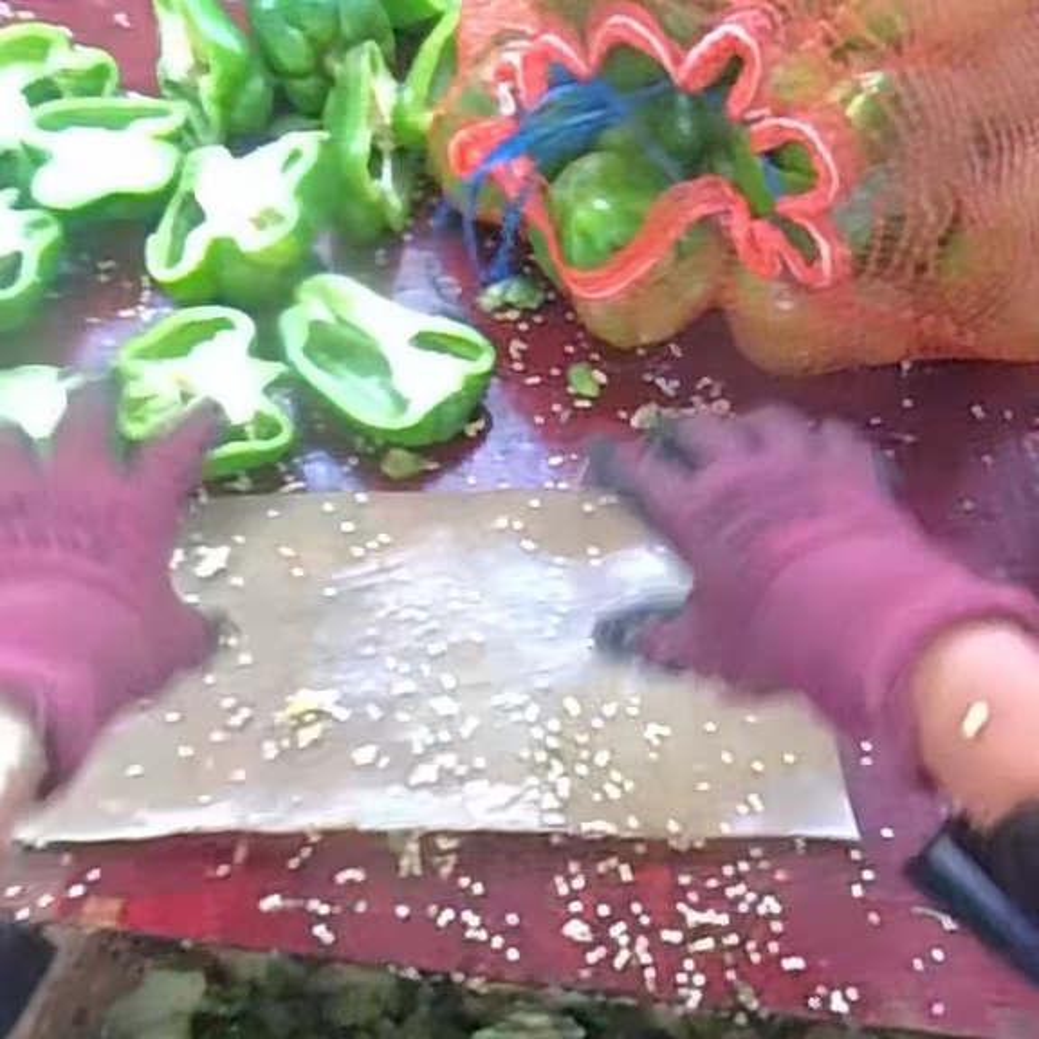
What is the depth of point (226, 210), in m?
0.592
